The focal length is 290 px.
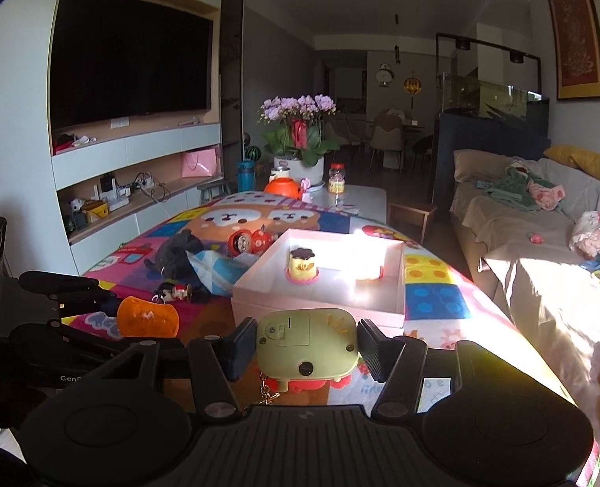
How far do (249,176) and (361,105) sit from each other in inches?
197.00

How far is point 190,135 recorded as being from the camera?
2237 mm

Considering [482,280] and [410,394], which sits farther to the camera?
[482,280]

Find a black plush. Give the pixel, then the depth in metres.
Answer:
(177, 253), 0.445 metres

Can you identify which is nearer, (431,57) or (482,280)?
(482,280)

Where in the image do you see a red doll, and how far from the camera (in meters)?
(250, 241), 0.526 meters

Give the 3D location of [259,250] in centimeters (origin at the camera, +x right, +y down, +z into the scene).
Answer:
(-7.3, 1.2, 52.8)

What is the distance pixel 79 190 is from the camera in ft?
5.08

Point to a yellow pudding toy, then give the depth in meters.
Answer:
[301,265], 0.459 meters

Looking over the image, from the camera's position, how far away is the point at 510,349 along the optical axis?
279mm

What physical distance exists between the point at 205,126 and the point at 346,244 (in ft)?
7.75

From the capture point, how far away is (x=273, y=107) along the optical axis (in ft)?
4.53

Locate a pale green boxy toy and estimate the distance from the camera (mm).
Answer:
(308,333), 121 mm

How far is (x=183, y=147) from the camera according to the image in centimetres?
218.1

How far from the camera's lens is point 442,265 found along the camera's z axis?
48.8cm

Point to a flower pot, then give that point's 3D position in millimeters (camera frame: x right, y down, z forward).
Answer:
(299, 163), at (-5, -377, 1342)

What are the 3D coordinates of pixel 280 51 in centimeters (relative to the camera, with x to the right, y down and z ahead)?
(-29.1, -283.0, 362.1)

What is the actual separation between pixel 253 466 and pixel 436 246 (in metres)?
1.94

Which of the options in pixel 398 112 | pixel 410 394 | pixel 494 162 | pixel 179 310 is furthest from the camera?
pixel 398 112

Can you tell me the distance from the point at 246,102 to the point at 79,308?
11.136 ft

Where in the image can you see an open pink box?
[318,306]

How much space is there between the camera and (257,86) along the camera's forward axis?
3.25 m

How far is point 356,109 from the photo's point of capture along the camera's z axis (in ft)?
17.18
